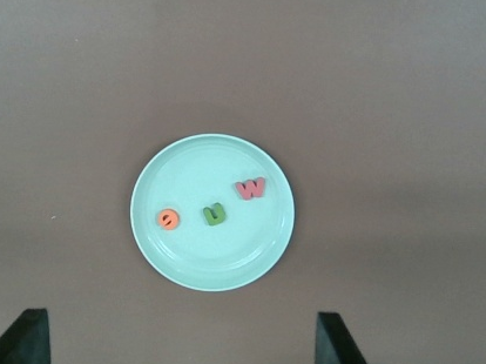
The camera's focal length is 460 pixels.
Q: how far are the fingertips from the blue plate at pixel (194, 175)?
About 15.6 in
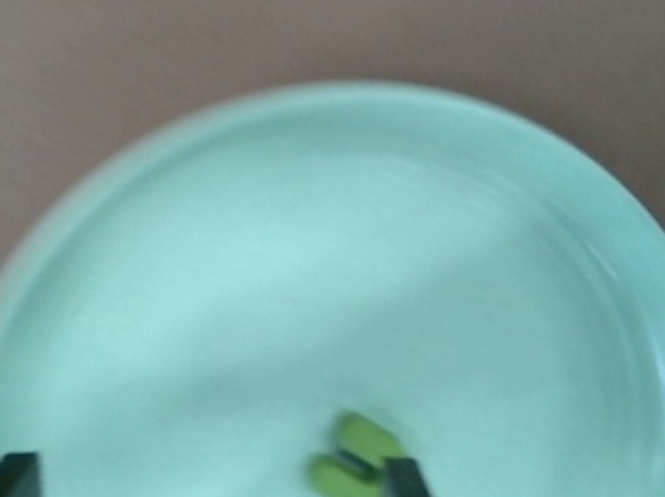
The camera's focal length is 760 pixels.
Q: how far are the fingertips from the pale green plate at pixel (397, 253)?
About 3.1 in
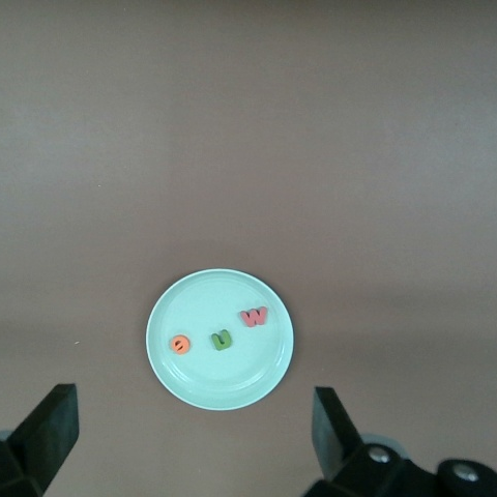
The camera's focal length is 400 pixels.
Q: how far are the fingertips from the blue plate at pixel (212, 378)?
About 16.5 in
